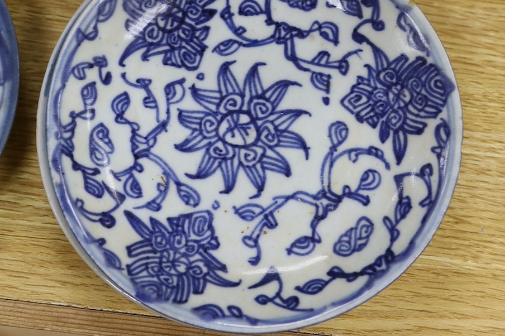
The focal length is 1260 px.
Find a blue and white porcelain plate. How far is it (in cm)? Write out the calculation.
Pixel: (248, 129)
Opposite edges: (38, 121), (461, 139)
Span in pixels = √((461 − 38)² + (139 − 121)²) = 423 px
Actual span ≈ 16.5 cm
Distance from the camera = focal length × actual span / span in pixels = 1260 × 16.5 / 423 = 49.1 cm
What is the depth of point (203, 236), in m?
0.483
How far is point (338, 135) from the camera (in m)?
0.493
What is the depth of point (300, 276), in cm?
47.2
